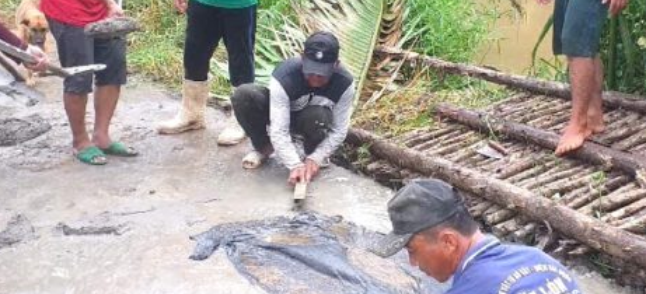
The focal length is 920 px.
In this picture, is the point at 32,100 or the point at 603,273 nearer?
the point at 603,273

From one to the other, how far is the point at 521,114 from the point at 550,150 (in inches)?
23.0

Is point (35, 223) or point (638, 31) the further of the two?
point (638, 31)

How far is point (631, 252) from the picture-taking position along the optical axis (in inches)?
147

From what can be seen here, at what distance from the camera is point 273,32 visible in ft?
22.4

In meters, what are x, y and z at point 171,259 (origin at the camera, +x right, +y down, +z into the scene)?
(-0.63, 0.47, 3.88)

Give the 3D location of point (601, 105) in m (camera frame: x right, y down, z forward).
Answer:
(1.52, -0.23, 5.00)

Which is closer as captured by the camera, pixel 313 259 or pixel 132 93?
pixel 313 259

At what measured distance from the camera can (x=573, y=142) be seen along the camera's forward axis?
4.70 m

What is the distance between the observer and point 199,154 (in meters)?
5.23

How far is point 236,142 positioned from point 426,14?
106 inches

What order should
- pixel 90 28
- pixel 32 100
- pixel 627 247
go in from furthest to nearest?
1. pixel 32 100
2. pixel 90 28
3. pixel 627 247

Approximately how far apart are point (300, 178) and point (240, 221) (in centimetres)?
44

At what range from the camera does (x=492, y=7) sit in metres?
9.90

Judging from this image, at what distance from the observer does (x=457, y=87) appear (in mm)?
6309

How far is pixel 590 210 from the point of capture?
13.7 feet

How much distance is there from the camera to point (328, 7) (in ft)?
23.0

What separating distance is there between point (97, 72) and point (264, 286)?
5.94 feet

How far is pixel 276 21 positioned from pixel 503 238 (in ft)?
11.1

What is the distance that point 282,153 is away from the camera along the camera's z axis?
460cm

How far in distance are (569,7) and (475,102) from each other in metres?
1.45

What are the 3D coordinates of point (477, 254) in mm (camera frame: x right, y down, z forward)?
(355, 246, 2142)

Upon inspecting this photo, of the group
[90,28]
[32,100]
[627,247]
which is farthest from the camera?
[32,100]
